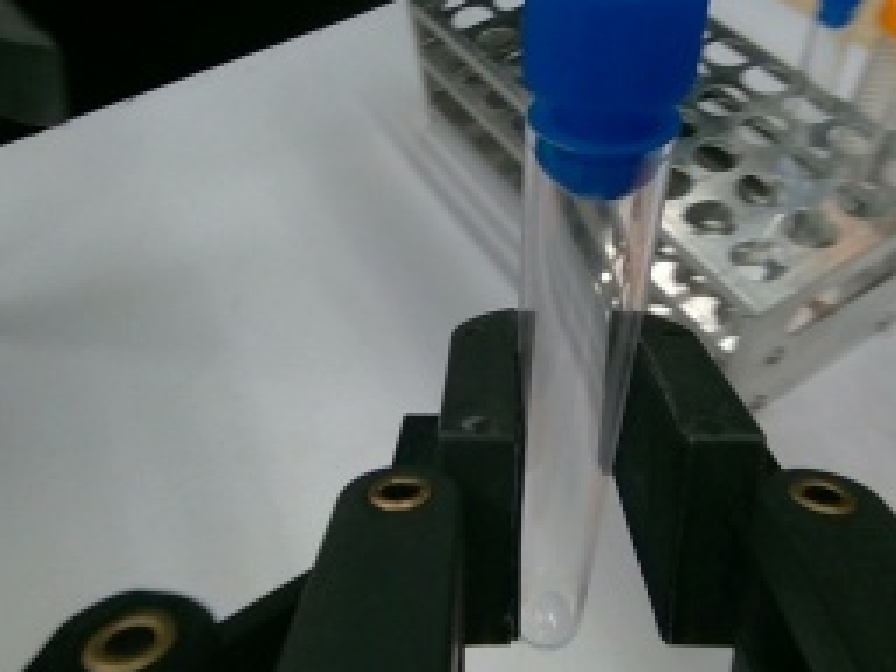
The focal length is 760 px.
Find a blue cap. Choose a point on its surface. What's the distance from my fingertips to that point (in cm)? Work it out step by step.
Where the fingertips would meet: pixel (549, 373), depth: about 11.2 cm
Blue cap: pixel (645, 33), depth: about 5.5 cm
Ahead = object depth - fingertip depth = 5.5 - 11.2 = -5.7 cm
Right of the fingertips: about 0.2 cm
Down from the fingertips: about -2.9 cm
Total distance = sqrt(ahead^2 + right^2 + down^2) = sqrt((-5.7)^2 + 0.2^2 + (-2.9)^2) = 6.4 cm
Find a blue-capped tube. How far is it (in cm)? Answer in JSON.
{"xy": [579, 260], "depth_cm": 6.8}
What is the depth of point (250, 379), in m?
0.33
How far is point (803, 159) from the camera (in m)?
0.27
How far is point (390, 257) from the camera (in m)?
0.36
